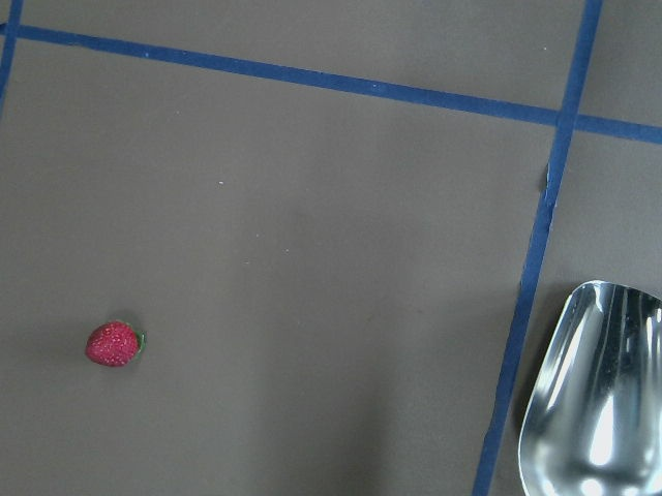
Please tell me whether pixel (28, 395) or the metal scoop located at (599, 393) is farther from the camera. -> The more distant is pixel (28, 395).
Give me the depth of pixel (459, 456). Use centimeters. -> It's 30.9 cm away.
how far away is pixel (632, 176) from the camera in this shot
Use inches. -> Around 11.5 in.
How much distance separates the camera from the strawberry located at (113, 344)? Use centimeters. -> Approximately 32.0 cm.
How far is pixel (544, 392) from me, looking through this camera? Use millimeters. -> Its depth is about 285 mm.
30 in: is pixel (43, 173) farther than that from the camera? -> Nope
